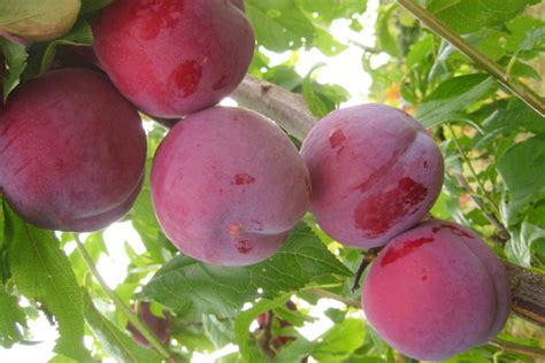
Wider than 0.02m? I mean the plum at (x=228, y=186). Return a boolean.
True

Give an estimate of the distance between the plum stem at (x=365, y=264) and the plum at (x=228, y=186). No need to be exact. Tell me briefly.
Straight line: 0.07m.

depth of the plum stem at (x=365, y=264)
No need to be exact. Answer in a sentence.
The camera is 0.33m from the plum stem at (x=365, y=264).

